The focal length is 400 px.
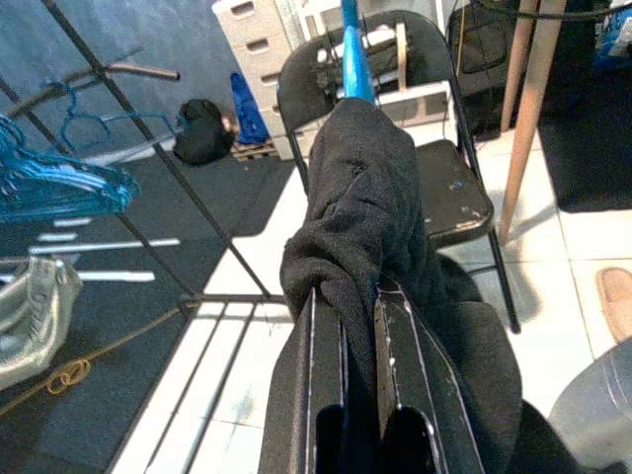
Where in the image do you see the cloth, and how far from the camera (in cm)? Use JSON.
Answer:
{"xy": [365, 197], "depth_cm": 10.6}

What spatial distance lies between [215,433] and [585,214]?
1103mm

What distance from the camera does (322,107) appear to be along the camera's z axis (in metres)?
0.901

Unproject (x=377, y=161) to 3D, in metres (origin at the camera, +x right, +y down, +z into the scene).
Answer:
(0.017, -0.021, 0.117)

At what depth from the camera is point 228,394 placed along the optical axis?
97.5 cm

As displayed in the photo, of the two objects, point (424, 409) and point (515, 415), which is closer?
point (424, 409)

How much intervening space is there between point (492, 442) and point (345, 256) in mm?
50

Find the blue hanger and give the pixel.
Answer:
[354, 59]

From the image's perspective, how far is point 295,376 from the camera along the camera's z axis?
70 mm

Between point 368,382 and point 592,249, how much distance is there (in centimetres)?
113.4

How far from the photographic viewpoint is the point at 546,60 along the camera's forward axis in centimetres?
81.8

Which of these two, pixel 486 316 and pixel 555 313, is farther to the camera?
pixel 555 313

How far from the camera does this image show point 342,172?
11.6cm

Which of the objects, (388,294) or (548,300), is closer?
(388,294)

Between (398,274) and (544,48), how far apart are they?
2.927ft

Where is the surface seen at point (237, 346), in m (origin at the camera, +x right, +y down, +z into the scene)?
(-0.216, 0.299, 1.056)

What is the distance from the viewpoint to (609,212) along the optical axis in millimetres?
1049

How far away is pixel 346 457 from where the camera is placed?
0.215ft

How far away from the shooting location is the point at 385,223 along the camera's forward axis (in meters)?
0.102
